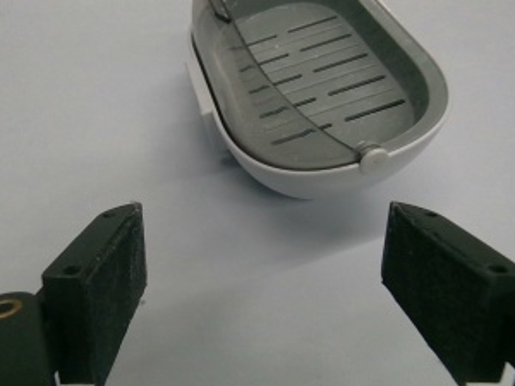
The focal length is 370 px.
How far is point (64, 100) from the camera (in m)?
0.191
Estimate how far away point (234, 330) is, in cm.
12.9
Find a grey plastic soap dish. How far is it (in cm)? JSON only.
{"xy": [318, 81], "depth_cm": 16.3}
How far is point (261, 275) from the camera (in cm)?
14.3
